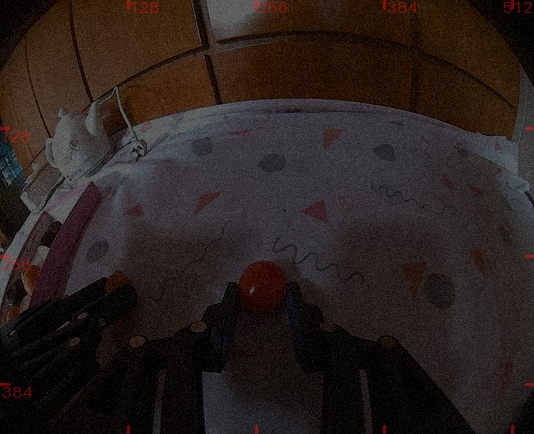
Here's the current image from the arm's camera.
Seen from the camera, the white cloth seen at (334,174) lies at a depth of 19.7 centimeters.
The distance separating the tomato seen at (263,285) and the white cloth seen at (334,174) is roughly 14.6 centimeters.
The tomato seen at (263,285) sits 10.7 centimeters from the camera.
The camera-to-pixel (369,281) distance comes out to 11.8 centimeters.
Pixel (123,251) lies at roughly 15.7 centimeters from the camera.
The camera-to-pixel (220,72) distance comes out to 29.6 centimeters.
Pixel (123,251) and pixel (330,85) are 39.4 centimeters apart.
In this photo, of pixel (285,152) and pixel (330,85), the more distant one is pixel (330,85).
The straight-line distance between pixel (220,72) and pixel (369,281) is 40.7 centimeters.
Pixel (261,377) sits 9.0 centimeters from the camera.
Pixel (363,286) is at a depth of 11.7 centimeters.
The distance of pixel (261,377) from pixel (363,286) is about 8.3 centimeters.
